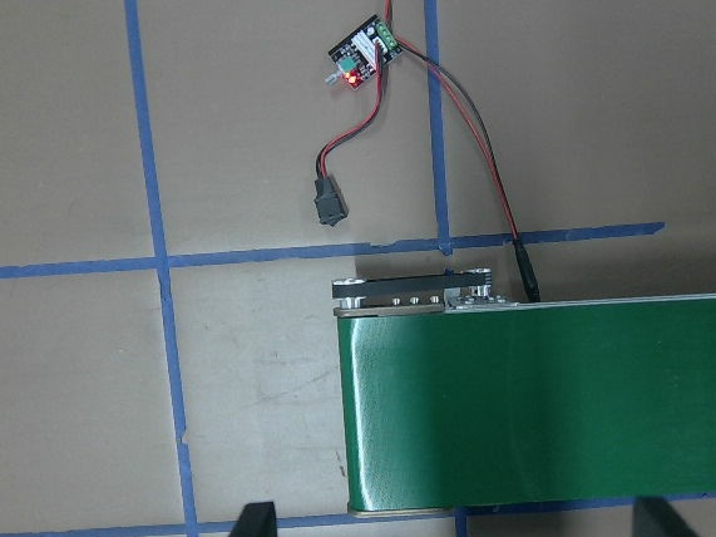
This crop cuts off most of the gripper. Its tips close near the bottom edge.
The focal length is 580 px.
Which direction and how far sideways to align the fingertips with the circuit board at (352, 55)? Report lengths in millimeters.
Maybe 56 mm to the left.
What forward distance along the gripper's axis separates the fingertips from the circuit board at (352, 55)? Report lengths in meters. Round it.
0.33 m.
